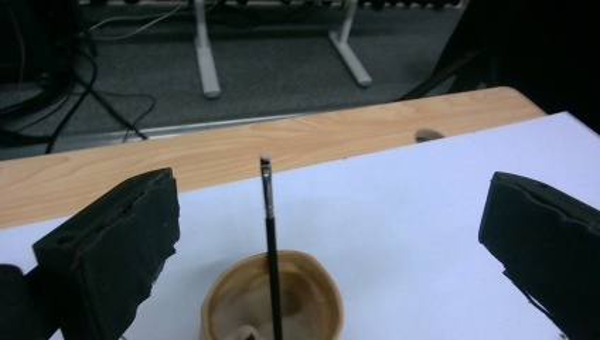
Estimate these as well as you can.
[request] Along the viewing direction, how far away is the pot at (304, 296)?
1: 0.08 meters
2: 0.12 meters
3: 0.20 meters
4: 0.05 meters
[reply] 3
[request] depth of the point at (197, 115)
1: 1.83 meters
2: 3.82 meters
3: 1.26 meters
4: 2.64 meters
[reply] 3
[request] What is the Euclidean distance between the point at (440, 38) and the pot at (304, 296)?
1: 9.03 meters
2: 1.09 meters
3: 4.47 meters
4: 2.21 meters
[reply] 4
[request] What's the 3D distance the point at (120, 118) to the point at (123, 295)?
1: 1.33 meters
2: 0.68 meters
[reply] 1
[request] Which is closest to the camera between the point at (123, 295) and the point at (338, 38)?
1: the point at (338, 38)
2: the point at (123, 295)
[reply] 2
[request] what is the distance from camera to the point at (108, 61) minus the distance to the point at (399, 279)
1: 1.65 meters
2: 0.54 meters
3: 0.78 meters
4: 1.14 meters
[reply] 4
